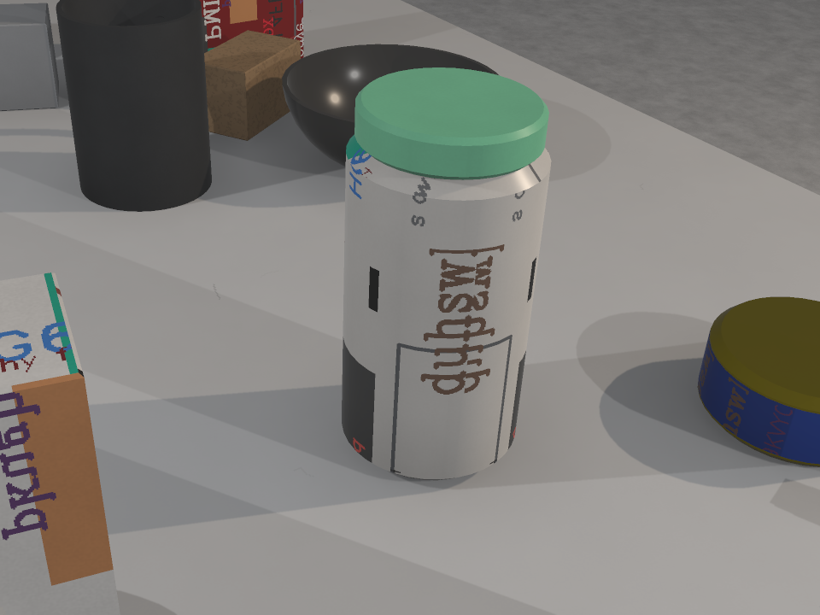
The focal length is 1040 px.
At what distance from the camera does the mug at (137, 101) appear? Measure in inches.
21.8 in.

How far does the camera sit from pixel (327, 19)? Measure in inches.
35.2 in.

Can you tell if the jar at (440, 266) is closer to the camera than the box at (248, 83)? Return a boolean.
True

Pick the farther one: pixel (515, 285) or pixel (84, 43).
Pixel (84, 43).

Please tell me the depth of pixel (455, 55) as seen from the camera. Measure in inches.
27.0 in.

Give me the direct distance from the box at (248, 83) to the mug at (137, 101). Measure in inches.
4.5 in.

